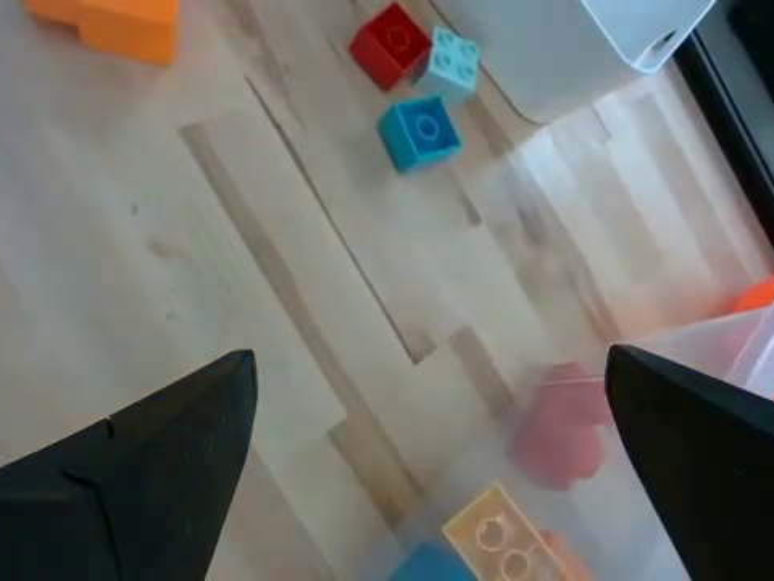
I need the orange brick at (128, 26) at the blue brick at (418, 129). Do I move it left or right in the picture? Answer: Right.
If the gripper has to get away from the blue brick at (418, 129), which way should it move vertically in the image, down or up? Answer: Down.
Quick one: down or up in the image to get the gripper clear of the orange brick at (128, 26)? Answer: Down.
